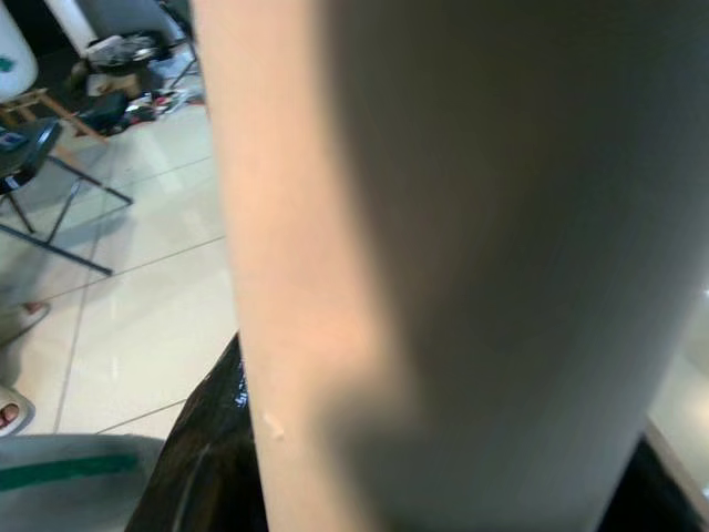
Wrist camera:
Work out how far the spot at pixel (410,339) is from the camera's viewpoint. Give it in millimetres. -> Its depth is about 53mm.
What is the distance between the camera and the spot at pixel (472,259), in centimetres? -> 4.9cm or so.
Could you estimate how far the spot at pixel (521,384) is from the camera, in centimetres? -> It's 5.5cm away.
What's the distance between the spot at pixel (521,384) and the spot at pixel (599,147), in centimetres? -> Roughly 2.9cm in a straight line.
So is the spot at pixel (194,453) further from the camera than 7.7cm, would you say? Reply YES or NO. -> NO.
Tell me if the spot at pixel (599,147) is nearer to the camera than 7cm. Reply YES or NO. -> YES.
